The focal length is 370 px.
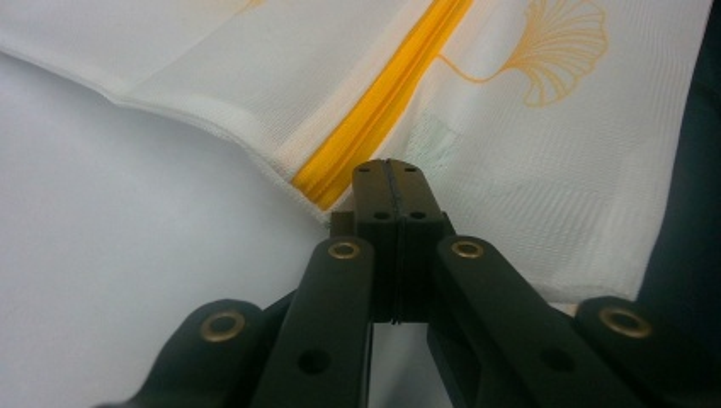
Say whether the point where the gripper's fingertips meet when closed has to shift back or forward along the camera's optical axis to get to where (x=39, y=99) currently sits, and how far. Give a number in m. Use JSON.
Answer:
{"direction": "forward", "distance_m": 0.031}

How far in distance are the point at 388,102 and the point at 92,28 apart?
13.7 cm

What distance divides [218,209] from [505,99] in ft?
0.323

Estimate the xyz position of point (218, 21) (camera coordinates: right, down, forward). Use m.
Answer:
(-0.059, -0.076, 0.152)

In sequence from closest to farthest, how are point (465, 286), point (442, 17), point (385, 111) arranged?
point (465, 286) → point (385, 111) → point (442, 17)

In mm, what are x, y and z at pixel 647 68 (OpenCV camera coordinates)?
(96, -45, 122)

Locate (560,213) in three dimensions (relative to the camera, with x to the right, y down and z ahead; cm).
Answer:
(5.2, 0.2, 9.6)

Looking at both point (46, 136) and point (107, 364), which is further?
point (46, 136)

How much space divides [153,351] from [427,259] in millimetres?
77

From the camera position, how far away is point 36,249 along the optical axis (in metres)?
0.113

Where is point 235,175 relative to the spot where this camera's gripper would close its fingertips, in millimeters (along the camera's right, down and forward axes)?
(-51, -11, 11)

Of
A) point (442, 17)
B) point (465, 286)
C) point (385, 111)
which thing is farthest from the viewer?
point (442, 17)

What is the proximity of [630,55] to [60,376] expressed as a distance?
198 mm

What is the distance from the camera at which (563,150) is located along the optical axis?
0.105m

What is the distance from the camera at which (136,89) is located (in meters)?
0.134

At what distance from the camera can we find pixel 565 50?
5.07 inches

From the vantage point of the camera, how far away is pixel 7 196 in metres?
0.122

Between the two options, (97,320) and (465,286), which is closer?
(465,286)

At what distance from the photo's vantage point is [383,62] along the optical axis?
12.0 centimetres

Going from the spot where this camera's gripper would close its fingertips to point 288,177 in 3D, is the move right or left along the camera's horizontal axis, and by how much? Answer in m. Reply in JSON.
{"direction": "left", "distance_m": 0.029}

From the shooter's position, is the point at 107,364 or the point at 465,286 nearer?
the point at 465,286

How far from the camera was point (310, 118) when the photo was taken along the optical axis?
0.106 metres

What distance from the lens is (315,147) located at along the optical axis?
0.333ft

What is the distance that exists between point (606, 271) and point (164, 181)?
0.432 feet

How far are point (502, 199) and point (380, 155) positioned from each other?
0.117ft

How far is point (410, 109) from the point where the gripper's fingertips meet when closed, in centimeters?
3.2

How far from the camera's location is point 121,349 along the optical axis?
0.098 metres
